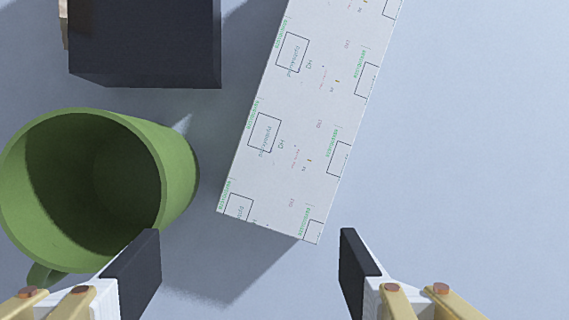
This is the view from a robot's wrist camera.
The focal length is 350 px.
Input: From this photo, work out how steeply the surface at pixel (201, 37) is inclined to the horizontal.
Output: ~0°
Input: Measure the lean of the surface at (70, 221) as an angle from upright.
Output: ~0°
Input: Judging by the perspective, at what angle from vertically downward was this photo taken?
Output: ~5°
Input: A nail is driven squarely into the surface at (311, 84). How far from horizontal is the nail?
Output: ~90°
